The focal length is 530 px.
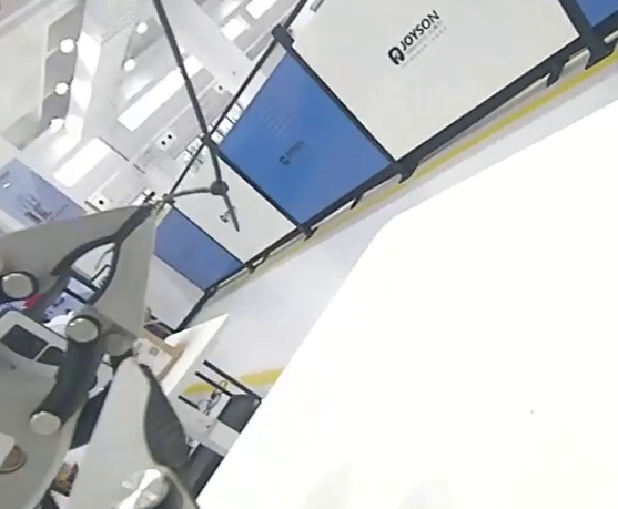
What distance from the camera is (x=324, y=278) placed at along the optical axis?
2952mm

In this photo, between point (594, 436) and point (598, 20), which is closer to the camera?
point (594, 436)

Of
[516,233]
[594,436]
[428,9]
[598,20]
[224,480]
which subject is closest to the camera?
[594,436]

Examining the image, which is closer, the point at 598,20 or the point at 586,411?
the point at 586,411

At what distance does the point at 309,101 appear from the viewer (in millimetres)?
3121

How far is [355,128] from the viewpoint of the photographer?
305.3 centimetres

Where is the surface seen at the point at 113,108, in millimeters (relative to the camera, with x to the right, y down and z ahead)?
(-2138, -1656, 6918)

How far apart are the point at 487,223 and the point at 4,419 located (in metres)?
0.37

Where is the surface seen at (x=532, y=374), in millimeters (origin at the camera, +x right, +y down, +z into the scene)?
(126, 65, 252)

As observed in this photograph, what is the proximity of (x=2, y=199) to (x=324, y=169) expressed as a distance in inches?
132.38

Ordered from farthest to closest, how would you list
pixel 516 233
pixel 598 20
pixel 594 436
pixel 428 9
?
pixel 428 9, pixel 598 20, pixel 516 233, pixel 594 436

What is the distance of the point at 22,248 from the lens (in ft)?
0.63

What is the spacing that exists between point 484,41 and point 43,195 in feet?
14.66

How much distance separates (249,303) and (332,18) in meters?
2.08

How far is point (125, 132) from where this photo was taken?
6.72 meters

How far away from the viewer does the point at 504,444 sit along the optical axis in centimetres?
23.2

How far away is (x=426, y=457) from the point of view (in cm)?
27.5

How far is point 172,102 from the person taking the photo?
669.0 cm

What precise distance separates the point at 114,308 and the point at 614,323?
0.23 meters

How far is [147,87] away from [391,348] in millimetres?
6872

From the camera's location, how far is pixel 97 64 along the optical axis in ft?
22.22

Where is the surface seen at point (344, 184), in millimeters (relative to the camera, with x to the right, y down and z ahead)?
(300, -442, 3412)

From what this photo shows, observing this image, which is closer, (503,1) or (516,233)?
(516,233)
